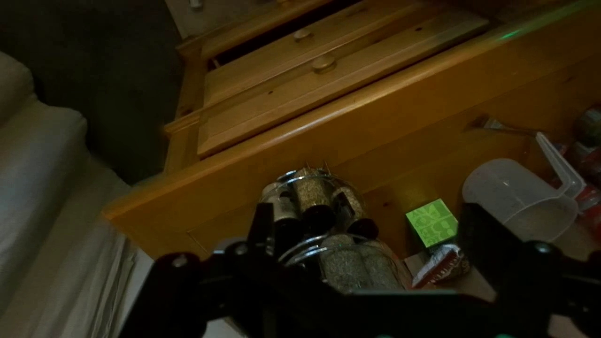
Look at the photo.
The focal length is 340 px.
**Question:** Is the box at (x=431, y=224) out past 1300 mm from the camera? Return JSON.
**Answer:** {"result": false}

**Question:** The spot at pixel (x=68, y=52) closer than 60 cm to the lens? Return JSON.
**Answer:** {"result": false}

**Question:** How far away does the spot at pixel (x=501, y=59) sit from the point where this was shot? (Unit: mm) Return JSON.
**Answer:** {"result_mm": 466}

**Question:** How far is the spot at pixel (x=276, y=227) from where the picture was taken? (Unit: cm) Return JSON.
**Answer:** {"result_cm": 43.3}

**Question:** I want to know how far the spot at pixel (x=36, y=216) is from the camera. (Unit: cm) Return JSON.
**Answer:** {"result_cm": 93.7}

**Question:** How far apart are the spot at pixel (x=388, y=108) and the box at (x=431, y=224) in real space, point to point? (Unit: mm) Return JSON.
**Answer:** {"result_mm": 227}

